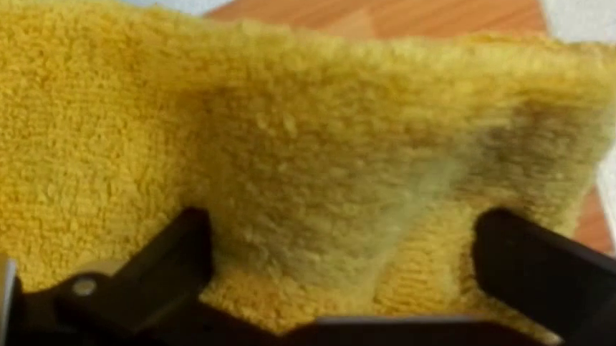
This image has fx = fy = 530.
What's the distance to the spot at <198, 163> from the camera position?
Roughly 5.3 inches

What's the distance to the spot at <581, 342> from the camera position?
Roughly 3.3 inches

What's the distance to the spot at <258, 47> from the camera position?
Roughly 4.7 inches

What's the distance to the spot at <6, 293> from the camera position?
Roughly 3.6 inches

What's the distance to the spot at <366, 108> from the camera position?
Roughly 4.7 inches

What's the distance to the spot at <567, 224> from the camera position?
Roughly 5.6 inches

